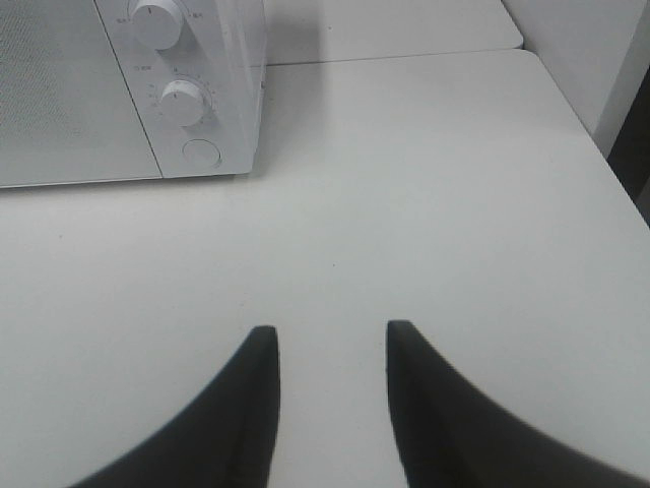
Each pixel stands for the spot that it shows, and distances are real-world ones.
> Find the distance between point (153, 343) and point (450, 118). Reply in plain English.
Straight line: 39.3 cm.
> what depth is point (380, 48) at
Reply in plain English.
Point (380, 48) sits about 68.8 cm away.
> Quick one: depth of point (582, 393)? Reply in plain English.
Looks like 36.1 cm.
